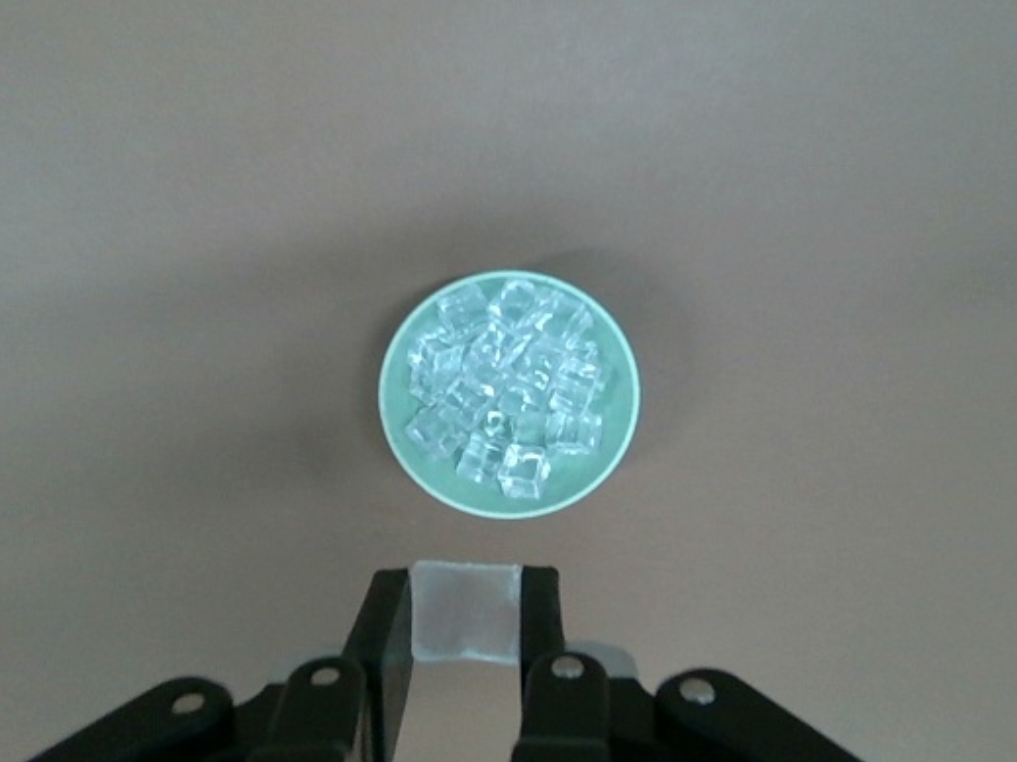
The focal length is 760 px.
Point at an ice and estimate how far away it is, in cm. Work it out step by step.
Position in the image: (524, 469)
Endpoints: (519, 497), (528, 445)
Size in the image = sqrt((528 - 519)**2 + (497 - 445)**2) = 53 px
True size ~ 2.9 cm
Distance = focal length * true size / size in the image = 760 * 2.9 / 53 = 41.6 cm
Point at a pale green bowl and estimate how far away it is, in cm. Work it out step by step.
Position in the image: (577, 476)
Endpoints: (419, 484), (598, 305)
Size in the image = sqrt((598 - 419)**2 + (484 - 305)**2) = 253 px
True size ~ 13.4 cm
Distance = focal length * true size / size in the image = 760 * 13.4 / 253 = 40.3 cm
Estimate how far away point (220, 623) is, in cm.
47.7
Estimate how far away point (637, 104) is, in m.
0.404
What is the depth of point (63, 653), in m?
0.482
